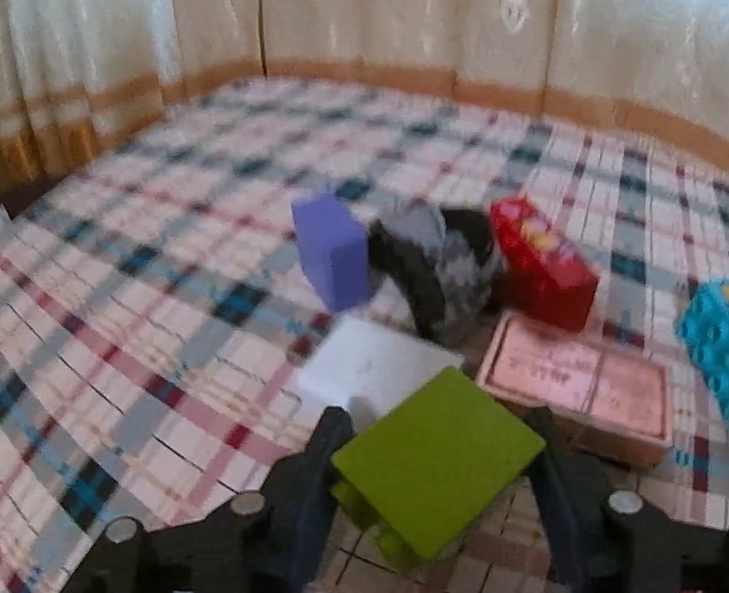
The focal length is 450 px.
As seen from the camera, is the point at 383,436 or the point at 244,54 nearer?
the point at 383,436

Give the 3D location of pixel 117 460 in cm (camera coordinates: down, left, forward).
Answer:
(6.1, 9.8, 14.4)

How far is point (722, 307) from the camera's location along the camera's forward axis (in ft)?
0.463

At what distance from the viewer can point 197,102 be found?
439 millimetres

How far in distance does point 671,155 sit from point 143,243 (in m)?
0.417

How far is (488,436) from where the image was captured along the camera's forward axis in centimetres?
9.3

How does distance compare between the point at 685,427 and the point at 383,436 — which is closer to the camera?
the point at 383,436

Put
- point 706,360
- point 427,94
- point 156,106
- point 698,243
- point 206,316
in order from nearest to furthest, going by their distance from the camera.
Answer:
point 706,360
point 206,316
point 698,243
point 427,94
point 156,106

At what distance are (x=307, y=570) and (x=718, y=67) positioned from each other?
430 mm

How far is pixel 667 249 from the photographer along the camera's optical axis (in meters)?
0.218

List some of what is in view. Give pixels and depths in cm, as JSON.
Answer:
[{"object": "white block", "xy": [369, 370], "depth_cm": 14.5}, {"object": "green toy block", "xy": [438, 467], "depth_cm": 8.9}, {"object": "pink flat box", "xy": [580, 384], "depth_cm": 13.8}, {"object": "red block", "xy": [543, 261], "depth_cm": 16.2}, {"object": "purple block", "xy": [330, 261], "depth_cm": 17.2}]

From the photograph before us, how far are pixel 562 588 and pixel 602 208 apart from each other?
0.228 meters

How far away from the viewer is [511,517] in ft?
0.403

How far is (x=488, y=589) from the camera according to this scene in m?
0.107

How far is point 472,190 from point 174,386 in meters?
0.203

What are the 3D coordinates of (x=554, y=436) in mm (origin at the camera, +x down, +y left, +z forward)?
(33, -44, 93)

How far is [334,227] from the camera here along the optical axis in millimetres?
175

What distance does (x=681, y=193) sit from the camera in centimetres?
26.8
